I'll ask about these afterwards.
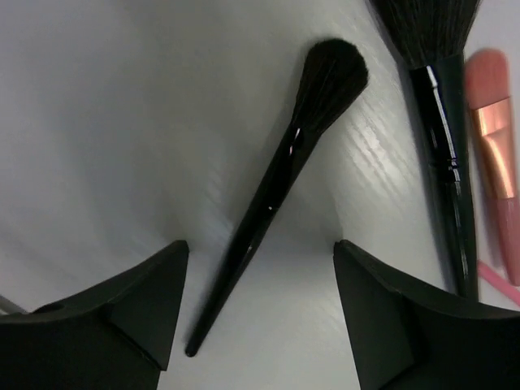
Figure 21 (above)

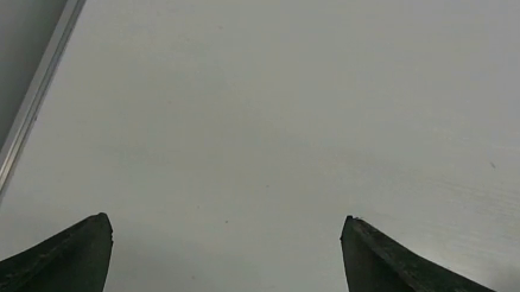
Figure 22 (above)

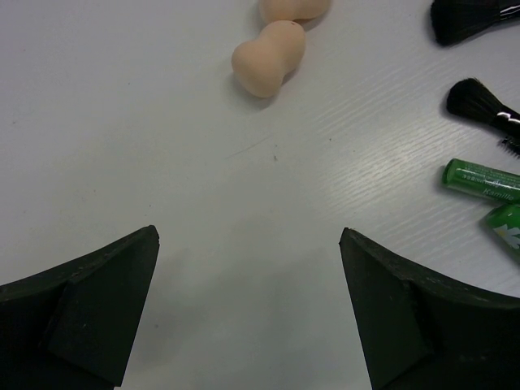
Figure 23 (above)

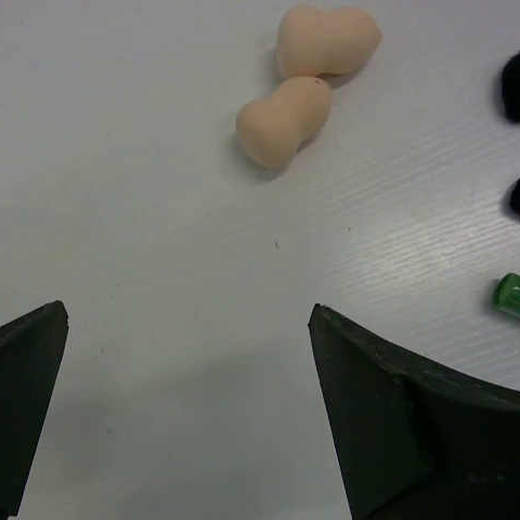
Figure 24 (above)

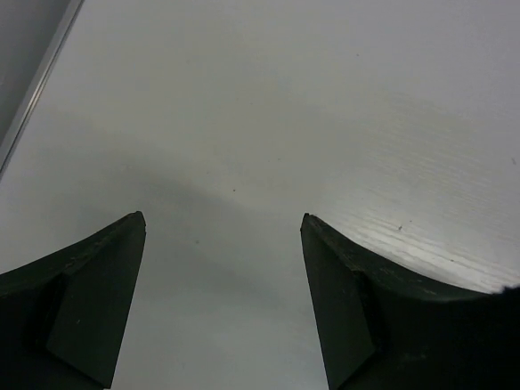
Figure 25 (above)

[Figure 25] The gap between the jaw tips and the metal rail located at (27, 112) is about 260 mm.
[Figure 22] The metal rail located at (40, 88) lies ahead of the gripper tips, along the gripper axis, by 249 mm.
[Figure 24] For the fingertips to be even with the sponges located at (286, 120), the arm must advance 117 mm.
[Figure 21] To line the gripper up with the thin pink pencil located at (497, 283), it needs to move 117 mm right.
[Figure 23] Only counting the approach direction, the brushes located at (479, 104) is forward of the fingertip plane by 95 mm.
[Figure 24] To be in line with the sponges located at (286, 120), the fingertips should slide 50 mm right.
